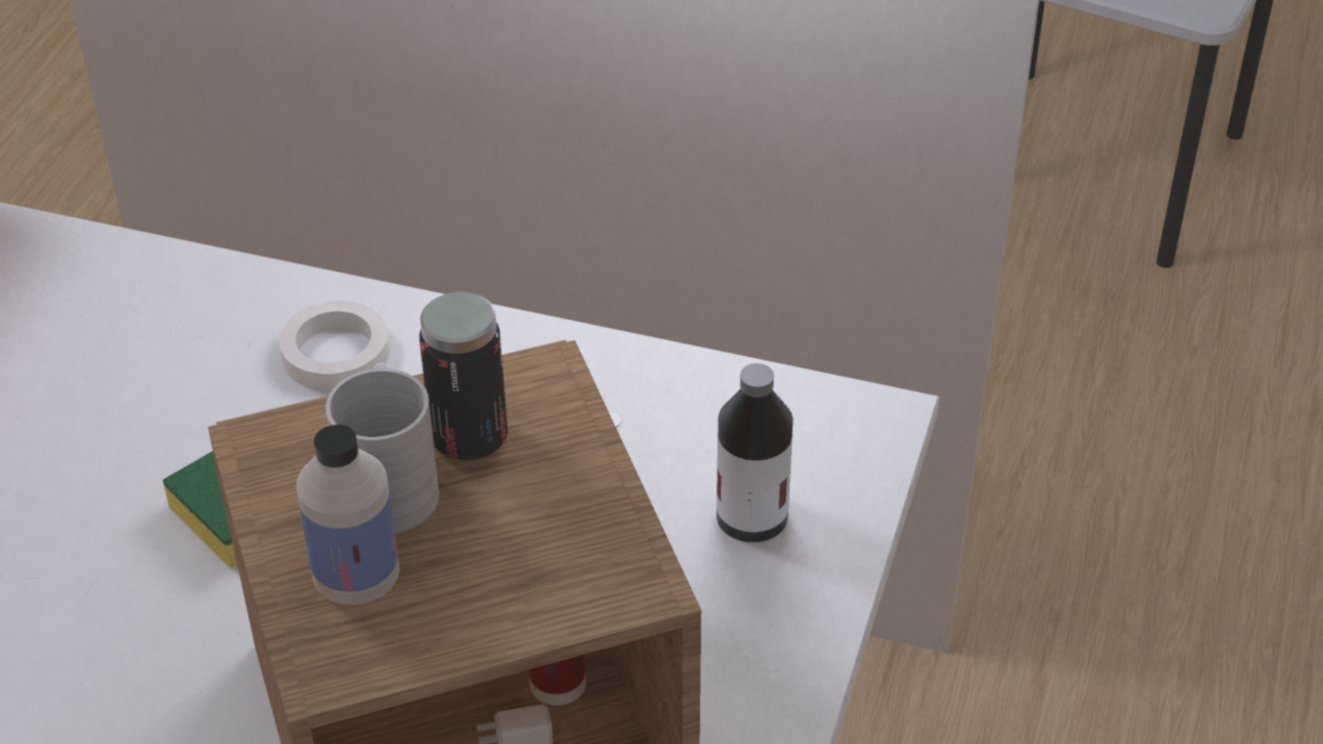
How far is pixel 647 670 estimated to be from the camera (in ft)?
5.696

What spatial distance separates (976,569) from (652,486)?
3.498ft

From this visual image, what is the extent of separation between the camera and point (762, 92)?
92.20 inches

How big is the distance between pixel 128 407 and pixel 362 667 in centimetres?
68.6

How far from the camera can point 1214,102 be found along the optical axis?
376.8 cm

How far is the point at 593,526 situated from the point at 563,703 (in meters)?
0.264

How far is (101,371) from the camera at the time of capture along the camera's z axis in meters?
2.153

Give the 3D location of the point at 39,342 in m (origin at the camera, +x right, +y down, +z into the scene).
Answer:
(-0.634, -0.030, 2.185)

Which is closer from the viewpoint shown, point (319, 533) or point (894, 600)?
point (319, 533)

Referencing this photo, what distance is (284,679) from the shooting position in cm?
152.3

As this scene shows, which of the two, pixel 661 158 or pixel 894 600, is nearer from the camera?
pixel 661 158

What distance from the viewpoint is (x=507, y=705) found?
183.0 centimetres

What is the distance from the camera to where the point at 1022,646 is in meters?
2.889

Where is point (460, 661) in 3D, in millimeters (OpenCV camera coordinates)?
(-144, 207, 1534)

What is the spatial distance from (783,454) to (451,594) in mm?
438

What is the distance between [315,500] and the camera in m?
1.508

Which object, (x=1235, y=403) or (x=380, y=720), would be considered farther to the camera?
(x=1235, y=403)
